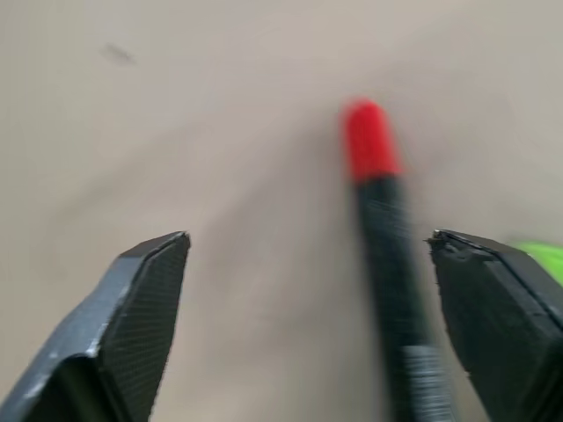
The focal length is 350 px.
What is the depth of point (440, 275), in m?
0.088
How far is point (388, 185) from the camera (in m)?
0.115
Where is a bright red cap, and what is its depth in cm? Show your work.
Pixel: (372, 157)
Edge pixels: (346, 144), (390, 135)
Size in pixels = sqrt((390 - 346)^2 + (144 - 135)^2) = 45 px
Physical size: about 1.6 cm
Depth = focal length * physical size / size in pixels = 350 * 1.6 / 45 = 12.4 cm
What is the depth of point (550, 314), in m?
0.059
